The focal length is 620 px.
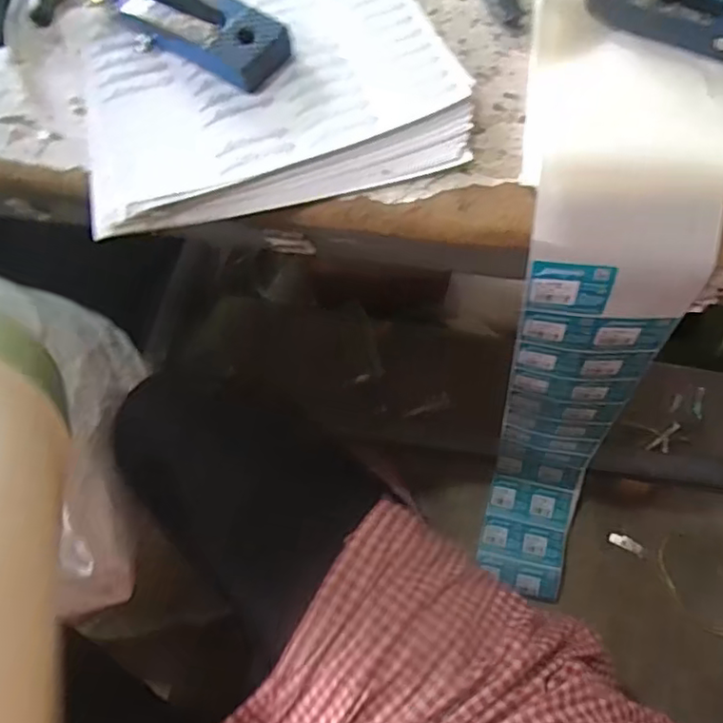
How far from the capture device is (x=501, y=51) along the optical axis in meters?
0.446

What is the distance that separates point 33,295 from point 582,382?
482 mm

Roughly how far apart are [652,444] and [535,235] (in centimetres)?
63.8

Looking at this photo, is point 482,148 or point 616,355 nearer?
point 482,148

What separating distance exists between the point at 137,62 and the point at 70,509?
1.035ft

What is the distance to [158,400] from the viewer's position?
3.420 feet

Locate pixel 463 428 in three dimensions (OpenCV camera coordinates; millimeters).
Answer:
(161, 105, 945)

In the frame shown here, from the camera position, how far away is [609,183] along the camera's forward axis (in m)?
0.369

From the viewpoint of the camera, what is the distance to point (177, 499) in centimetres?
98.9

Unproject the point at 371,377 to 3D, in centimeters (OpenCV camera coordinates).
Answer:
(1.8, 2.5, 95.2)

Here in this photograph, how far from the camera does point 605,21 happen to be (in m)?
0.433

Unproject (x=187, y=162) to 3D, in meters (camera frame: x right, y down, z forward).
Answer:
(-0.107, -0.124, 0.409)

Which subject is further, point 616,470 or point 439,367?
point 439,367

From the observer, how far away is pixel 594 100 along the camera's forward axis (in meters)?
0.403

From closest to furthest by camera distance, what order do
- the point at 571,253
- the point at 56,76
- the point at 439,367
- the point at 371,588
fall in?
the point at 571,253
the point at 371,588
the point at 56,76
the point at 439,367

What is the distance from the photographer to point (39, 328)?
1.652ft

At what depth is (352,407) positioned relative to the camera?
0.957 meters

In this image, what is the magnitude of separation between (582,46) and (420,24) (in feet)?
0.379

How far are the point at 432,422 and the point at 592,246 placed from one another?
1.912ft

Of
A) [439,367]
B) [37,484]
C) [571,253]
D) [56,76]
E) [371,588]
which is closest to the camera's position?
[37,484]

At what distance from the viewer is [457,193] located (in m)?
0.397

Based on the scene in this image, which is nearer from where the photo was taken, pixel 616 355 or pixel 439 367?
pixel 616 355

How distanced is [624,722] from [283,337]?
29.35 inches
